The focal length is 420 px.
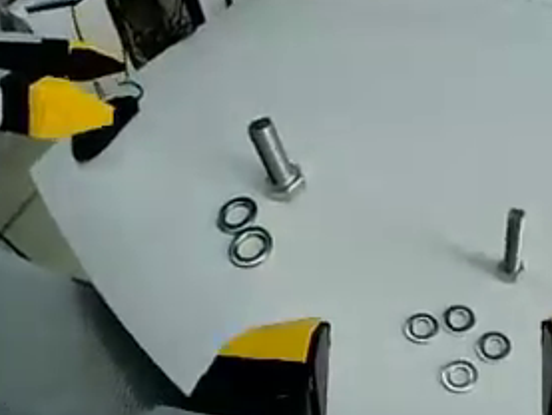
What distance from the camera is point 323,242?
0.984ft

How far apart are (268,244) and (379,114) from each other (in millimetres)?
160

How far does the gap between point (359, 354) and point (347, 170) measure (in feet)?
0.507

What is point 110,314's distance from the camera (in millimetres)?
363

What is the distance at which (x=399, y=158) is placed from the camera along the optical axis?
0.325 metres

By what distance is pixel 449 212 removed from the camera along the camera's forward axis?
0.276 m

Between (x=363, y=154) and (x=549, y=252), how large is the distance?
17.1 cm

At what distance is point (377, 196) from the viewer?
309mm

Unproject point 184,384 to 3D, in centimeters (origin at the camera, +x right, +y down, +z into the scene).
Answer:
(-7.0, 11.9, 26.6)

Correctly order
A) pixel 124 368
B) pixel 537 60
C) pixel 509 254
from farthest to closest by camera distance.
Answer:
pixel 537 60 > pixel 124 368 > pixel 509 254

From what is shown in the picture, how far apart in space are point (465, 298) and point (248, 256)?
0.520ft

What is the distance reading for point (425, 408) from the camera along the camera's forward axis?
0.666ft

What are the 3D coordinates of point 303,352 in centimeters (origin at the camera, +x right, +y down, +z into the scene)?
(0.5, 3.5, 9.8)

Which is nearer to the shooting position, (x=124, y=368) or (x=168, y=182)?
(x=124, y=368)

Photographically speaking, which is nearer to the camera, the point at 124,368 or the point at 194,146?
the point at 124,368

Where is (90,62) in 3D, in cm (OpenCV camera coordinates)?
(-14.1, -9.3, 27.3)

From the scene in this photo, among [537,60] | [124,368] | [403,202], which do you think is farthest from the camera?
[537,60]

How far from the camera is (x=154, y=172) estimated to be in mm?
431

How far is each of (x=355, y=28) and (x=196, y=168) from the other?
272mm

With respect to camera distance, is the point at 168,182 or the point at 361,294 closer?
the point at 361,294

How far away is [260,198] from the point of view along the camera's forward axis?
35.2 centimetres

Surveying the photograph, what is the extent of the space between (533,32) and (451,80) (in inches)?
5.35

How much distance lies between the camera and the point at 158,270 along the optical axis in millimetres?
341
